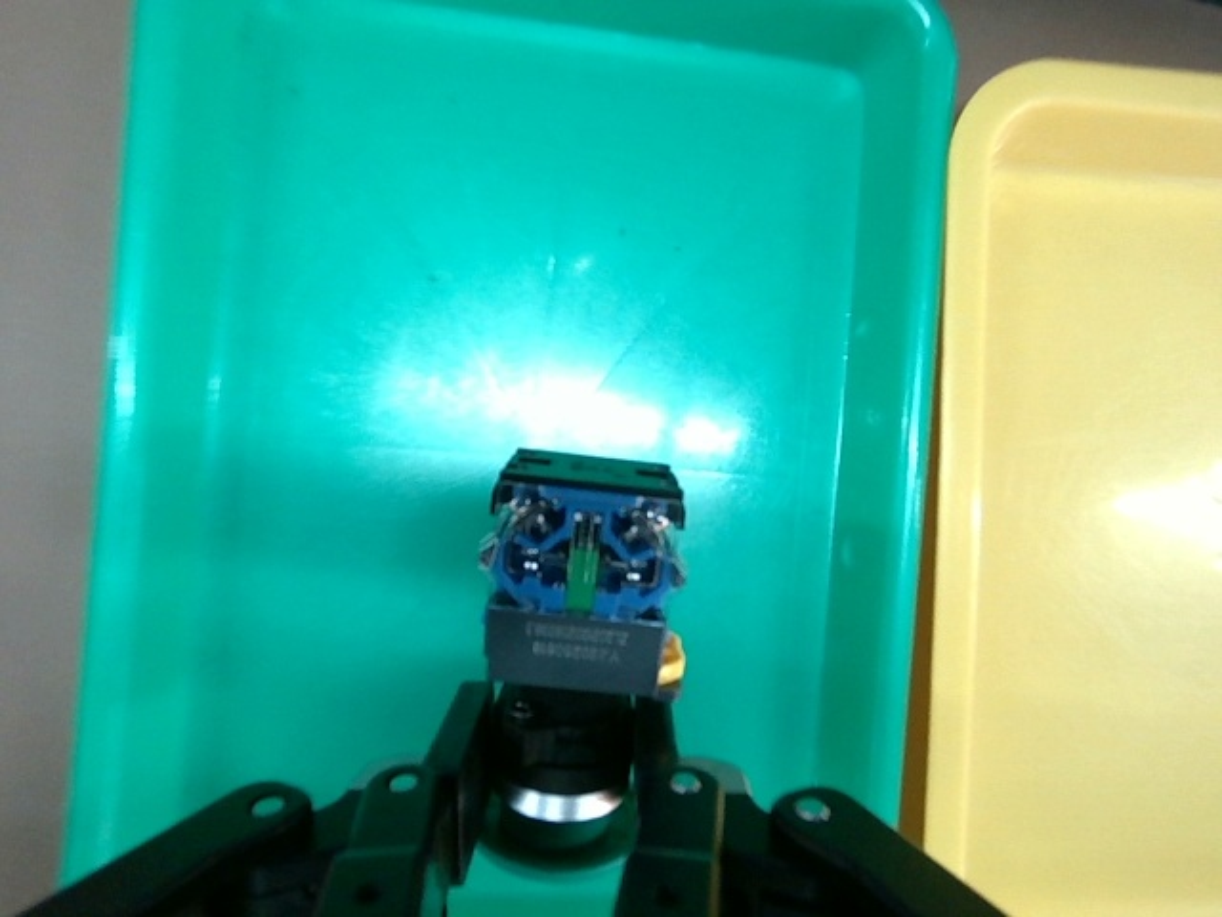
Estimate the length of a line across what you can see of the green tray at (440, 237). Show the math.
Actual span ≈ 24.8 cm
Edge pixels: (108, 411), (923, 469)
Apparent span = √((923 − 108)² + (469 − 411)²) = 817 px
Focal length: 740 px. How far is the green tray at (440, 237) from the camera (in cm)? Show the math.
Depth = focal length × actual span ÷ apparent span = 740 × 24.8 ÷ 817 = 22.5 cm
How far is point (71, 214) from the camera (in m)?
0.231
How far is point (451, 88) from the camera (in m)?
0.246
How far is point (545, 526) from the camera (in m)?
0.133
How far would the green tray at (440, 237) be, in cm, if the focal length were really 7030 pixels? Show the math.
Depth = focal length × actual span ÷ apparent span = 7030 × 24.8 ÷ 817 = 213.4 cm
